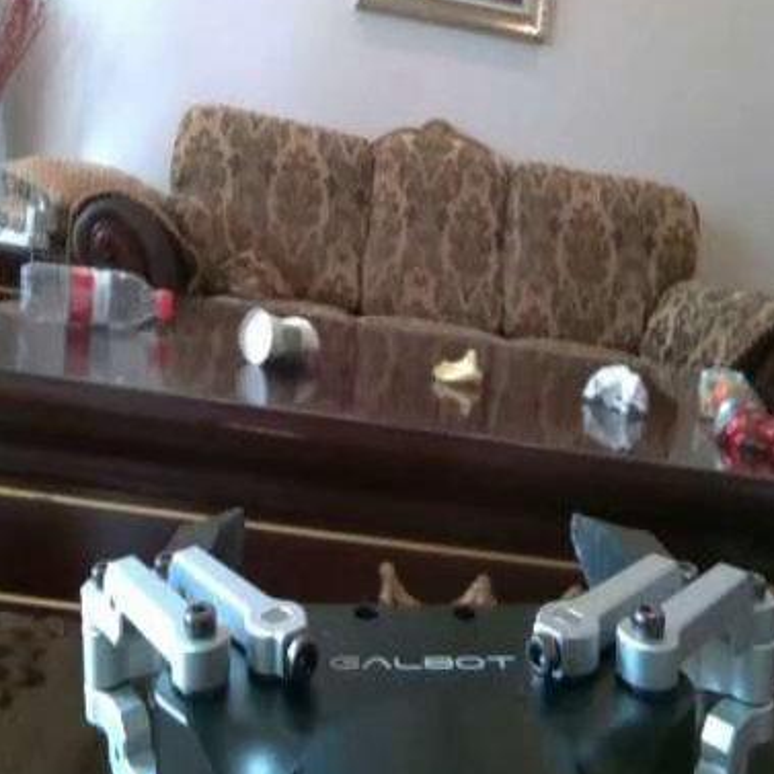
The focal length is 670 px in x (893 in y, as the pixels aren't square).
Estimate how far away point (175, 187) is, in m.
2.447
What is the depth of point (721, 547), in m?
0.748
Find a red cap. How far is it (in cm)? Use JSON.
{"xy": [165, 304], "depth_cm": 99.8}
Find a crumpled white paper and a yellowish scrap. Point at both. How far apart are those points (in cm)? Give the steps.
Crumpled white paper: at (616, 391), depth ≈ 96.8 cm
Yellowish scrap: at (458, 366), depth ≈ 97.5 cm
Gap in the image plane ≈ 23.1 cm
Depth gap = 97.5 - 96.8 = 0.7 cm
Straight-line distance = √(gap in the image plane² + depth gap²) = √(23.1² + 0.7²) = 23.1 cm
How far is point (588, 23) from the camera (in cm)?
281.8
